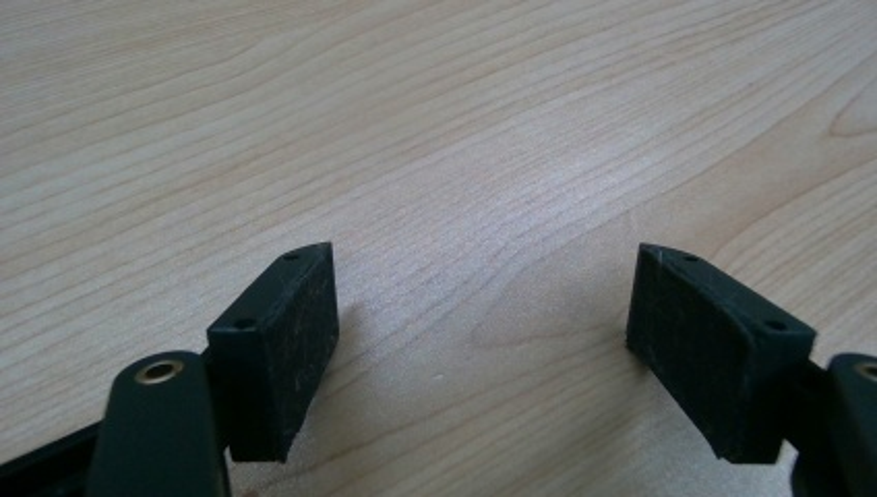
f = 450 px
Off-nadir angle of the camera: 29°
